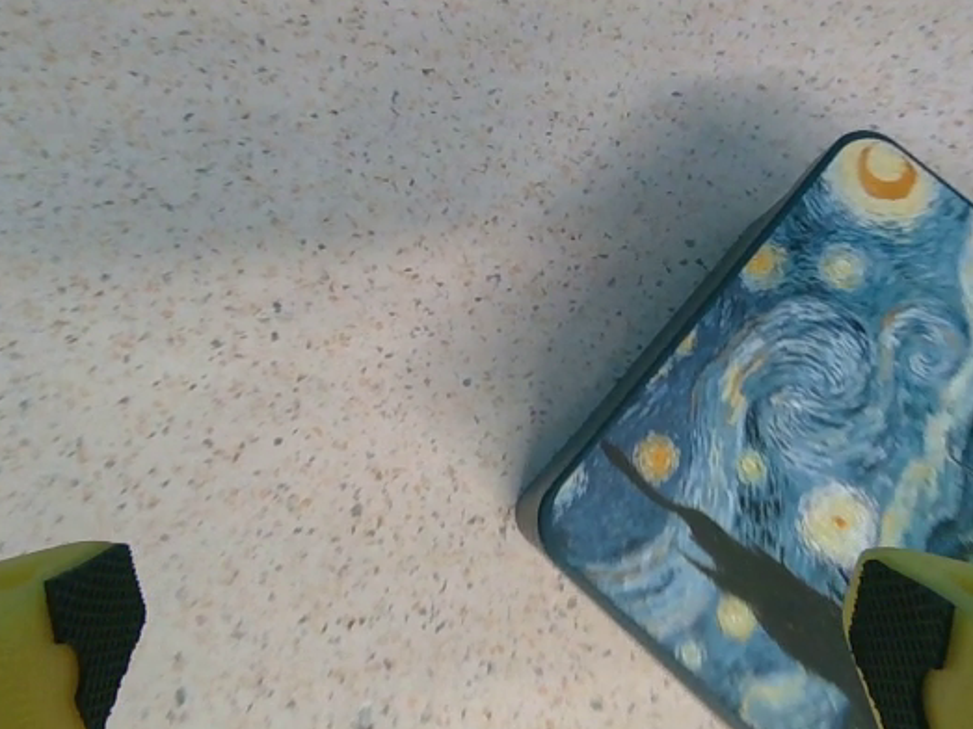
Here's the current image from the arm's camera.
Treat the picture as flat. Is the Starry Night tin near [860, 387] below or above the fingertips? above
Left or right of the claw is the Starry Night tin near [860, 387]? right
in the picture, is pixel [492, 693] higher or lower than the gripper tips lower
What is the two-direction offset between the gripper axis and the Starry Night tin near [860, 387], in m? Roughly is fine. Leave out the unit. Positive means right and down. [0.11, 0.04]
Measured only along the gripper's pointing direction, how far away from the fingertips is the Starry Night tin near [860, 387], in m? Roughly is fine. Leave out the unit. 0.11
